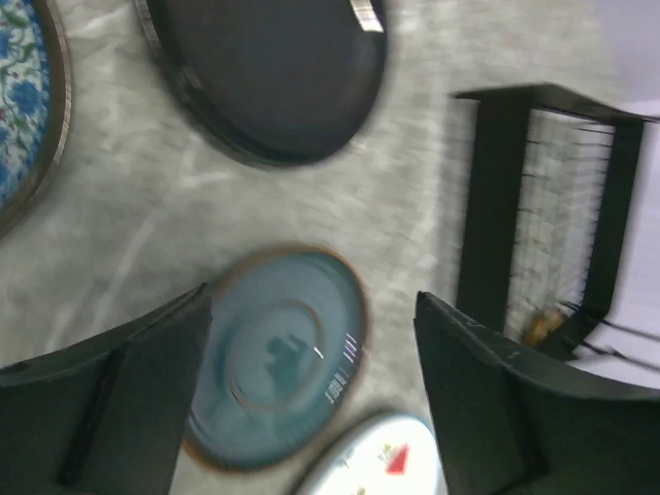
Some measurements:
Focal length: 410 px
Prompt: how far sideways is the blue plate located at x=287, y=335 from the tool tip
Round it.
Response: left by 2 cm

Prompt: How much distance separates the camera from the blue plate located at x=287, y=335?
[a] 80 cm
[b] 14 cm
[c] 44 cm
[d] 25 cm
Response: d

